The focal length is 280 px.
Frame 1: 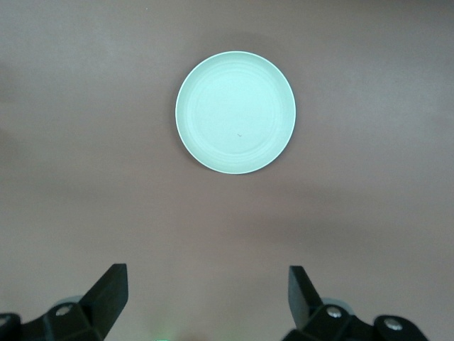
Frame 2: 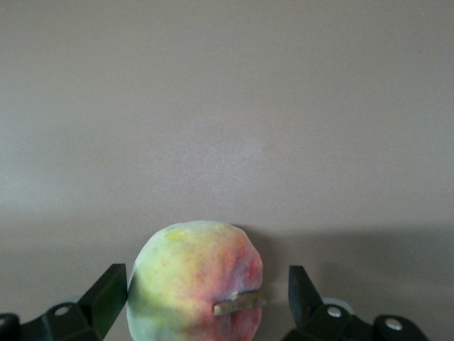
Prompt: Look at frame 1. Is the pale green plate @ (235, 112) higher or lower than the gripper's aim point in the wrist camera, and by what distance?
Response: up 130 millimetres

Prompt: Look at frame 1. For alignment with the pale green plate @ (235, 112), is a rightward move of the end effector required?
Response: yep

